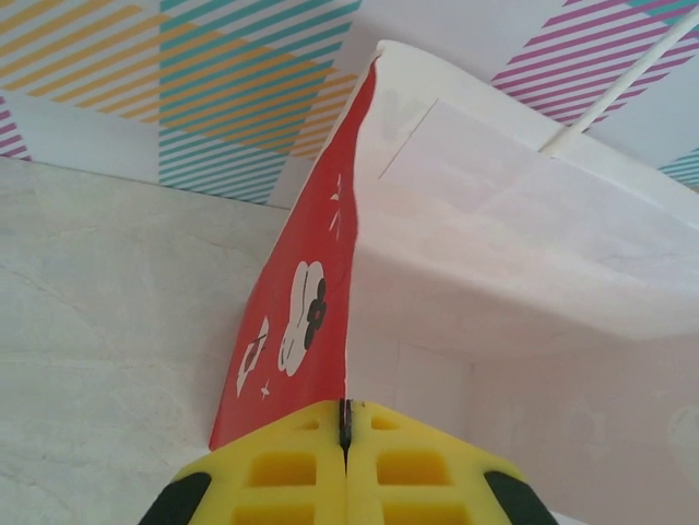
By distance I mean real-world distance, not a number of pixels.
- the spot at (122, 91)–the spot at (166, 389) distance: 196 mm
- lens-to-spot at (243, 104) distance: 262 mm
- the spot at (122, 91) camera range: 251 mm
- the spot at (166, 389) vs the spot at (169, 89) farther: the spot at (166, 389)
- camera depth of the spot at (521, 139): 160 mm
